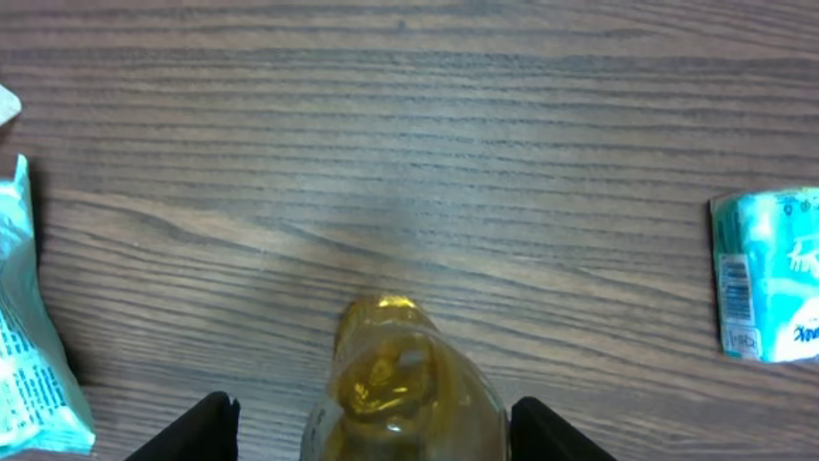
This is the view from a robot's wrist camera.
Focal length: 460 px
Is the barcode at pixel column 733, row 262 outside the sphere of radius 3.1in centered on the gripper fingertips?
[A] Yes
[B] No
A
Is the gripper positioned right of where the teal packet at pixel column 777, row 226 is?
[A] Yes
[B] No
B
